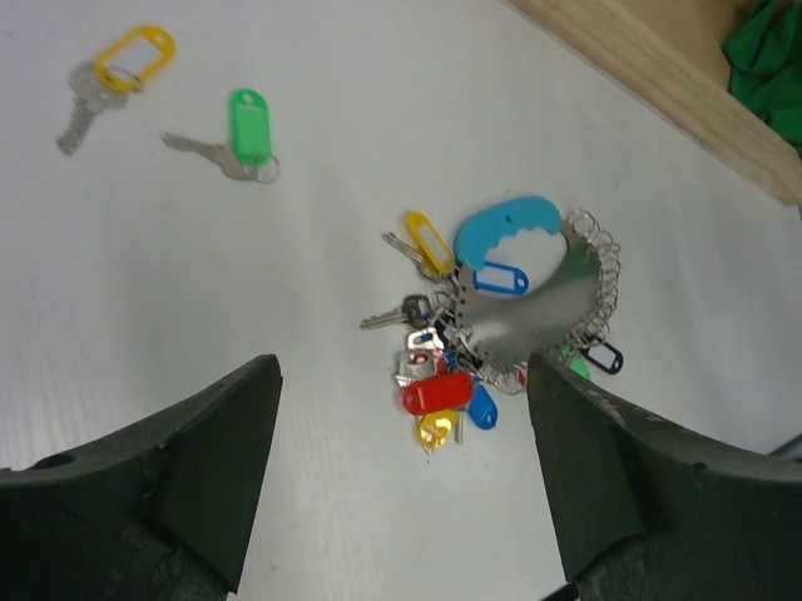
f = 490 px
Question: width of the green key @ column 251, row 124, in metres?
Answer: Around 0.022 m, I'd say.

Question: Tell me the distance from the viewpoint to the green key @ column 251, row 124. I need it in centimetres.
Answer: Maybe 28.4 cm.

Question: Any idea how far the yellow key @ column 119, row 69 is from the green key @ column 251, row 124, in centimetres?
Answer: Around 7.0 cm.

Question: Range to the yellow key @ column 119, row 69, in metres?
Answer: Approximately 0.254 m.

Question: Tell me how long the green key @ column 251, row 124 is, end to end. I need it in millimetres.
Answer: It's 48 mm long.

